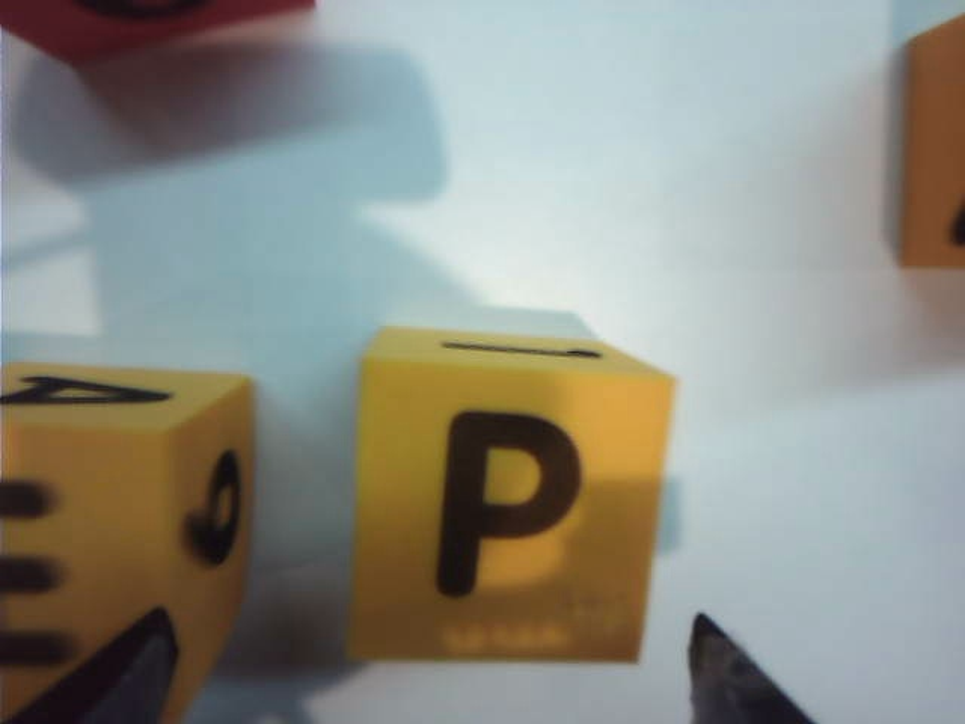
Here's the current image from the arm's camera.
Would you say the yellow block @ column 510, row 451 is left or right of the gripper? Looks like right.
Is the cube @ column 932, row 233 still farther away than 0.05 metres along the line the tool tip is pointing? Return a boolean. true
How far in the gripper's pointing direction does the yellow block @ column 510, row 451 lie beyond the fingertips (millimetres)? It's 22 millimetres.
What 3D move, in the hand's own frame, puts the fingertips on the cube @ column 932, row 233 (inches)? Move the gripper 4.1 inches right, 1.2 inches up and 3.2 inches forward.
